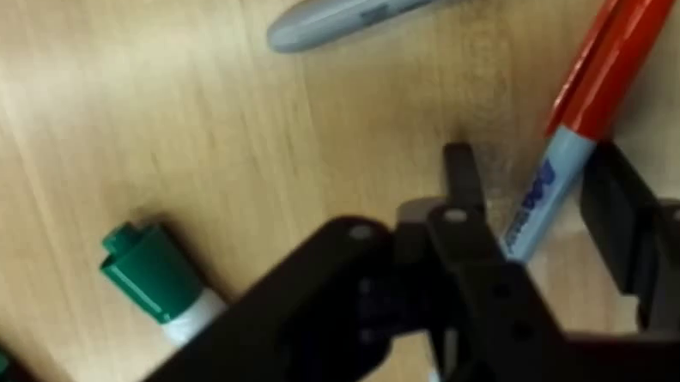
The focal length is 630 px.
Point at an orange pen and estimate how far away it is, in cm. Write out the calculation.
Location: (593, 106)
Endpoints: (569, 75), (621, 101)
Apparent size = √((621 - 569)² + (101 - 75)²) = 58 px
Physical size ≈ 1.4 cm
Depth = focal length × physical size / apparent size = 630 × 1.4 / 58 = 15.2 cm
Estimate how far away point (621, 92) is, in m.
0.151
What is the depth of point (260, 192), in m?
0.173
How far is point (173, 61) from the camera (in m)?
0.162
